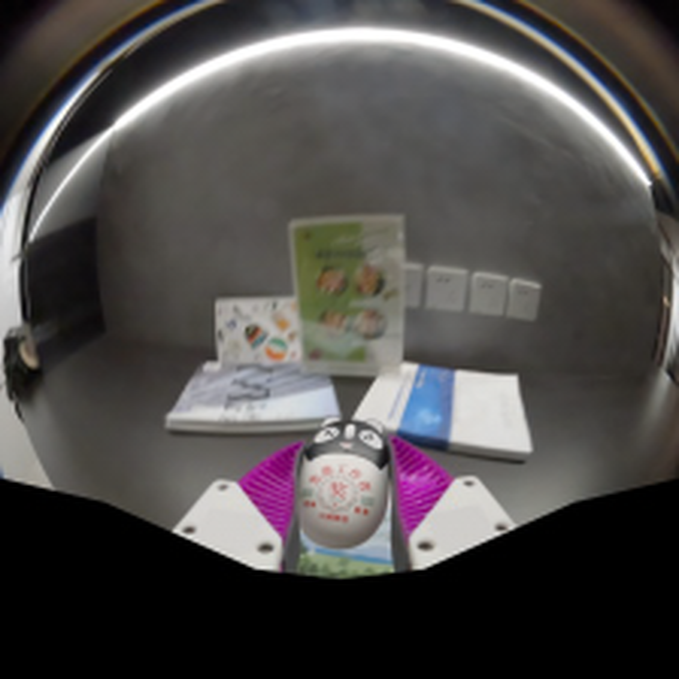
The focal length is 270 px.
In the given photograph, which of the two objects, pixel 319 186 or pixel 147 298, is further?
pixel 147 298

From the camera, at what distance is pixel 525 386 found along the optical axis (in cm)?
51.0

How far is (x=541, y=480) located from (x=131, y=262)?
1135mm

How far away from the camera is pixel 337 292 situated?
499 mm

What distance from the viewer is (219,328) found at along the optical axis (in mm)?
581

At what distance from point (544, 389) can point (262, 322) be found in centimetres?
69.7

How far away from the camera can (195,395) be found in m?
0.447

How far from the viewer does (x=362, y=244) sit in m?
0.458

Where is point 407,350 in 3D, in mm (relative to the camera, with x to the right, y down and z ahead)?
(155, 26, 595)

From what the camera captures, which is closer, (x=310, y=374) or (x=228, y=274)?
(x=310, y=374)

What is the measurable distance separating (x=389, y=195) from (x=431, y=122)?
0.220m

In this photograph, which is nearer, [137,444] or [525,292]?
[137,444]

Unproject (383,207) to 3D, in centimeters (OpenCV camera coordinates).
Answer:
(8.9, -27.0, 49.5)

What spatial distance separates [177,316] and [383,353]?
578mm

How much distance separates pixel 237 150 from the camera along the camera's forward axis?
1.582ft

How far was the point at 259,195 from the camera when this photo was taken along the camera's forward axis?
1.705ft

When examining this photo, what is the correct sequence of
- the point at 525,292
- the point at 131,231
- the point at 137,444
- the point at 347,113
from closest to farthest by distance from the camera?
the point at 137,444, the point at 347,113, the point at 525,292, the point at 131,231

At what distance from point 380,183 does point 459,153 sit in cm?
19.9

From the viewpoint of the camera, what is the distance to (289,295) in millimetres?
595

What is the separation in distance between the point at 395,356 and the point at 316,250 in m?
0.257

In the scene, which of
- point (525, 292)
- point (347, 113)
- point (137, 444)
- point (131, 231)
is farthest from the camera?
point (131, 231)

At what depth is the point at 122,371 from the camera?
20.73 inches

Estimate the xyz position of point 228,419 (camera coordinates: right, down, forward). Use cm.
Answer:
(-17.6, 12.8, 38.0)
